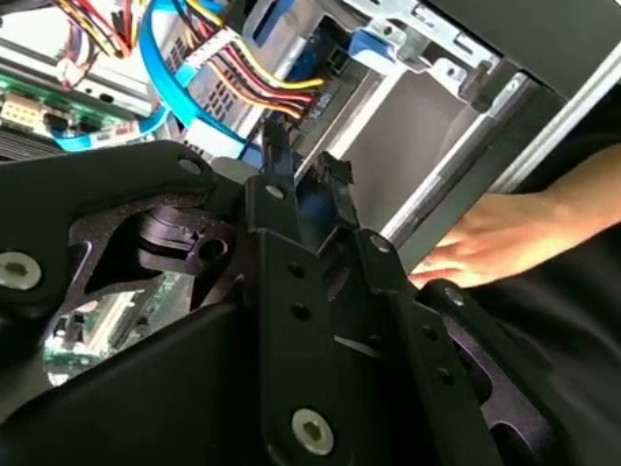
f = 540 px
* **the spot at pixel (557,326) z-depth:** 65.6 cm.
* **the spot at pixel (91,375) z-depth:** 6.5 cm.
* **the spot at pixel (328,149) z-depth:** 22.9 cm.
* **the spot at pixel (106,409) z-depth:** 6.2 cm.
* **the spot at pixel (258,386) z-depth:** 6.8 cm.
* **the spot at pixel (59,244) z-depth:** 7.2 cm.
